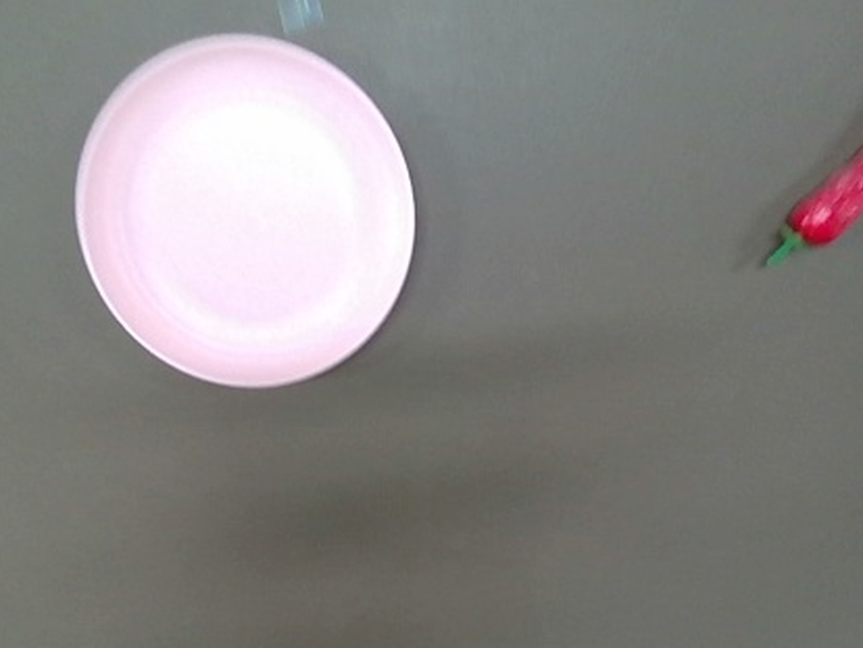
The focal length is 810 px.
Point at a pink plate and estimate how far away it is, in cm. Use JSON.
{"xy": [244, 196], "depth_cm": 47.8}
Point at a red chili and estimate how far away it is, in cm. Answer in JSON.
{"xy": [847, 192], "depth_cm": 46.6}
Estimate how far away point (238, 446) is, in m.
0.54
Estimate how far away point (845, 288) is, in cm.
49.9
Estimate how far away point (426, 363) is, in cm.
51.8
